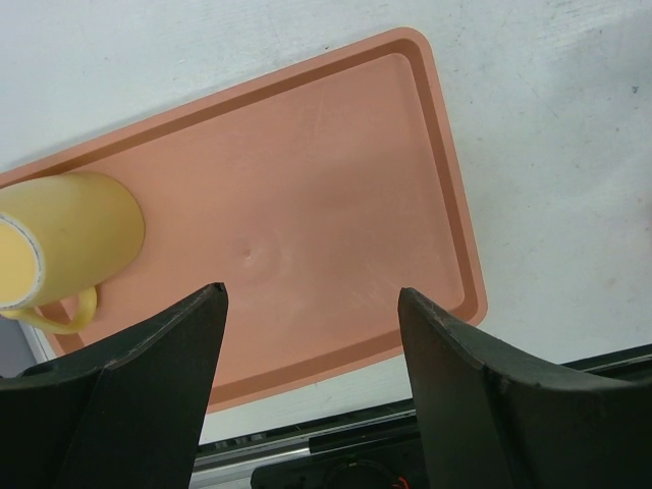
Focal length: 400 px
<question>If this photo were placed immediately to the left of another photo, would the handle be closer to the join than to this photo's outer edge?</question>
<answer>No</answer>
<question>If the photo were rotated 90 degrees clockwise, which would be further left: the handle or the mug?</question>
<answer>The handle</answer>
